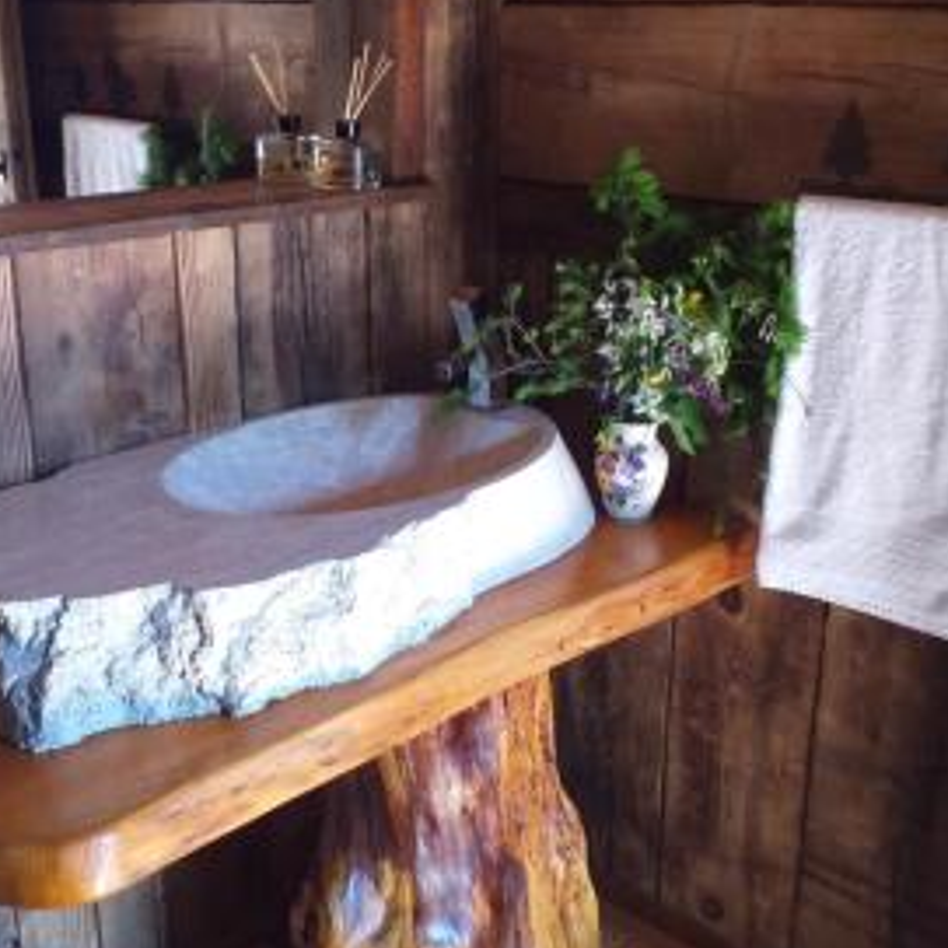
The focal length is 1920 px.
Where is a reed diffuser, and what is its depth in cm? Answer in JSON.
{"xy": [344, 138], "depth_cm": 283.0}
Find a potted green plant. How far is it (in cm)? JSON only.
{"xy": [659, 330], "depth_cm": 243.0}
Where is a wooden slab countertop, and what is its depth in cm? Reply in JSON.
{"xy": [222, 760], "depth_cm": 200.1}
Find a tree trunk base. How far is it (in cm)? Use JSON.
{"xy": [449, 942], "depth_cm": 255.8}
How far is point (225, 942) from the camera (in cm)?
301.3
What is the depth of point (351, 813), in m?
2.564
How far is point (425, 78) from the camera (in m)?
2.857
